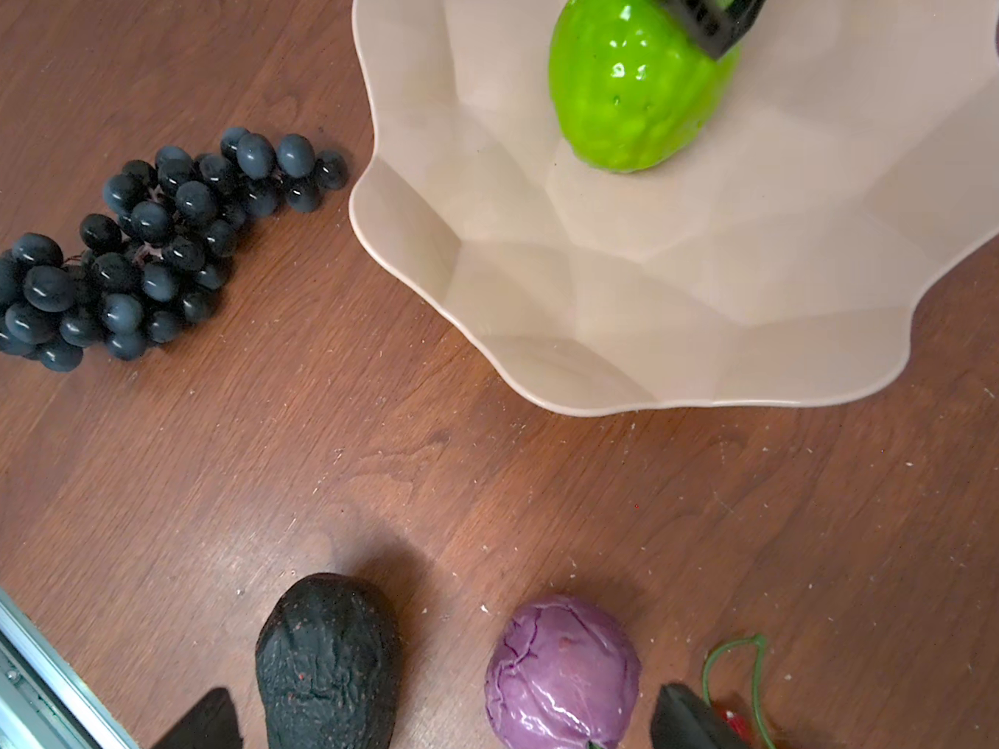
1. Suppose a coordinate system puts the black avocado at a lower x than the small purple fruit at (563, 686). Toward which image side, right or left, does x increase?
right
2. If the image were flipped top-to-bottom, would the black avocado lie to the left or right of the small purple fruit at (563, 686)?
left
